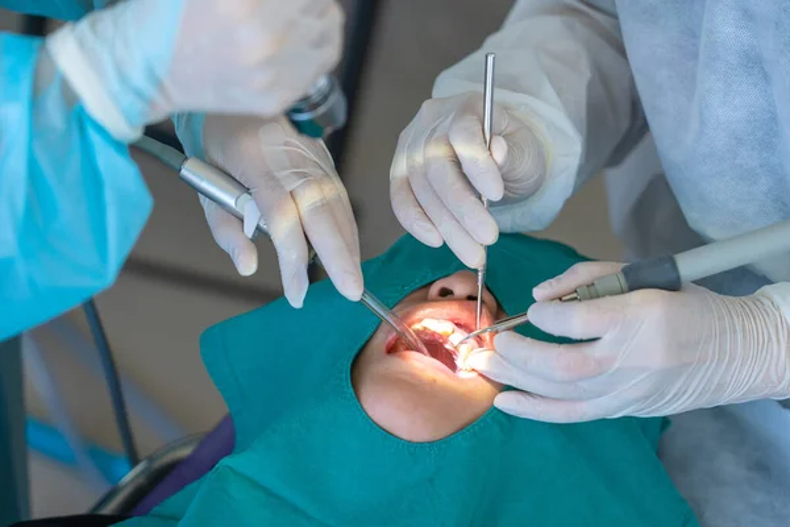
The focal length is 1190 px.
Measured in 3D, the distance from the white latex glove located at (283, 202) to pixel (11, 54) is 0.215 m.
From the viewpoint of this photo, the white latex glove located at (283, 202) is 0.790 m away.
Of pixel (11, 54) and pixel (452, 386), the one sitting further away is pixel (452, 386).
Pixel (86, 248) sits 0.667 m from the camera.
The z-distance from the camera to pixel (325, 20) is 0.669 m.
